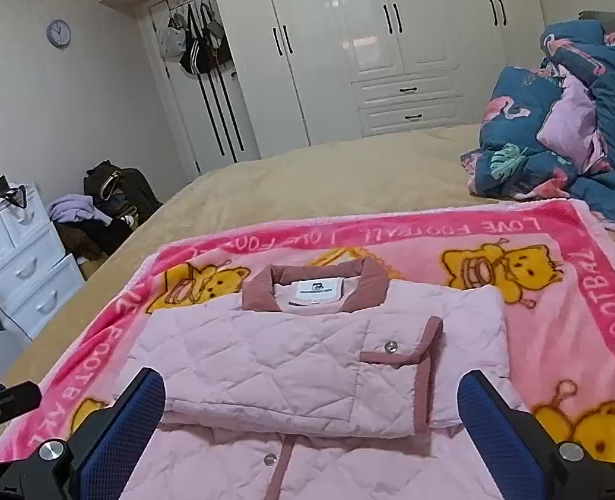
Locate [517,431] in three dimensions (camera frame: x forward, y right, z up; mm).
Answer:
(72, 53, -45)

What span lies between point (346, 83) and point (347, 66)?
0.419 feet

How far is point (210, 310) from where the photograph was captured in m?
0.543

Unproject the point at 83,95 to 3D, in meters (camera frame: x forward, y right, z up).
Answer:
(2.180, -1.665, 1.184)

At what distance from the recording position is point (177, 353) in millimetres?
464

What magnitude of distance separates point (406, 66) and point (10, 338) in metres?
2.843

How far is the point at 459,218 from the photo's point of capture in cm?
75.1

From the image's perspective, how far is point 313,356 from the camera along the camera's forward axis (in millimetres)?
395

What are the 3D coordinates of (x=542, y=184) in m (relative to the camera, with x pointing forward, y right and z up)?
(0.725, 0.555, 0.163)

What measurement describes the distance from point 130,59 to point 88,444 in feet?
11.773

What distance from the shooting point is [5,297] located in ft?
3.837

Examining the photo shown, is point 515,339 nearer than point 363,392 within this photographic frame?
No

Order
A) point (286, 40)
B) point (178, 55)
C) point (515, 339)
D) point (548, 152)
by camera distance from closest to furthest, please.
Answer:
point (515, 339) → point (548, 152) → point (286, 40) → point (178, 55)

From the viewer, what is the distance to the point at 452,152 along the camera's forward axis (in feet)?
4.190

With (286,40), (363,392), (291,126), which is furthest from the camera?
(291,126)

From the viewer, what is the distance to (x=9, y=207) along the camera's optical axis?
1253 mm

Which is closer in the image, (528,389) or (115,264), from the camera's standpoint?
(528,389)

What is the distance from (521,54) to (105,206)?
3.111m

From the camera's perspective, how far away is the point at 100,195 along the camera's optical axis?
2050 millimetres

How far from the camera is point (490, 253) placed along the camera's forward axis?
0.605 meters

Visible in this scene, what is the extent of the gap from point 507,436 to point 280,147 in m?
2.817

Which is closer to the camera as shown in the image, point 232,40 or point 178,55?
point 232,40

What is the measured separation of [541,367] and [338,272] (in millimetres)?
368
